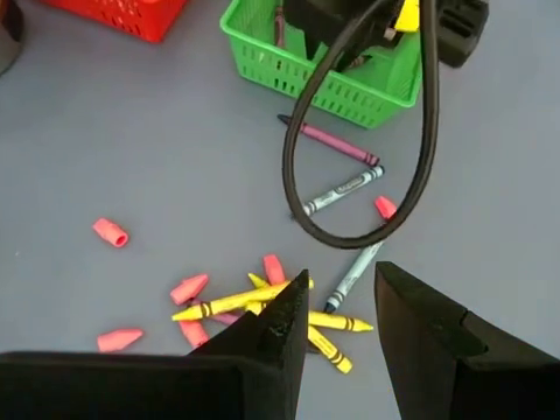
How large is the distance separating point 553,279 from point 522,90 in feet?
0.636

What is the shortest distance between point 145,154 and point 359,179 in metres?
0.166

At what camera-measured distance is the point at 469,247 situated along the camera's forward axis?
30.0 cm

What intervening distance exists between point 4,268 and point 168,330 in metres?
0.111

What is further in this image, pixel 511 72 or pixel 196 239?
pixel 511 72

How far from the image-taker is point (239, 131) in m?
0.306

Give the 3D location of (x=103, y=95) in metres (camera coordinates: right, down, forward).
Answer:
(-0.137, -0.089, 0.300)

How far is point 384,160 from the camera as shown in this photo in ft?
1.042

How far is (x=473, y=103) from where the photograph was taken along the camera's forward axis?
35.5 centimetres

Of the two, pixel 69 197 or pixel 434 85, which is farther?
pixel 69 197

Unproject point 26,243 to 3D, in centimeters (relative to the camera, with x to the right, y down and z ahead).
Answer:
(-16.6, 2.2, 25.3)

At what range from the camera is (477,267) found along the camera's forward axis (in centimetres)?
29.5

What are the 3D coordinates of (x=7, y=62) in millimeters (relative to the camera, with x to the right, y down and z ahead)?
(-205, -111, 292)

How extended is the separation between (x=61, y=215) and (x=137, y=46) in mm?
155

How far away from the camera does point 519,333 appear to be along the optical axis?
0.281m

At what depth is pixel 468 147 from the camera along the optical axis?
0.336 metres

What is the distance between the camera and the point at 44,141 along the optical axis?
0.279m

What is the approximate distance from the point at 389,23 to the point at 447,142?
13.7 centimetres

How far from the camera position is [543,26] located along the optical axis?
41.0 centimetres

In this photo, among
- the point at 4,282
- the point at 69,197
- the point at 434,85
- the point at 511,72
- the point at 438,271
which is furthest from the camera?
the point at 511,72

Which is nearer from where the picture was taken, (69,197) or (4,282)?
(4,282)

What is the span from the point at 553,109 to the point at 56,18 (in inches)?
18.44

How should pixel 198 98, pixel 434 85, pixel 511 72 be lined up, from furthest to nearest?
pixel 511 72
pixel 198 98
pixel 434 85
